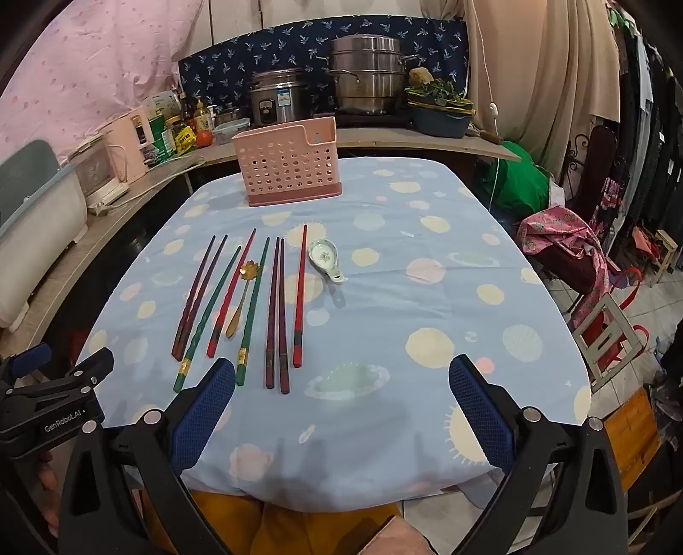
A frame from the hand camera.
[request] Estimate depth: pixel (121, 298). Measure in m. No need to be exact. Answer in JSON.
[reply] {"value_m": 0.33}
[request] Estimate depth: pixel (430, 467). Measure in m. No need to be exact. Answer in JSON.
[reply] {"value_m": 0.16}
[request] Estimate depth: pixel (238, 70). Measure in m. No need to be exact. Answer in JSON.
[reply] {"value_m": 0.90}
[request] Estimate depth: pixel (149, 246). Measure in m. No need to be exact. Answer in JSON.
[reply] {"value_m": 0.43}
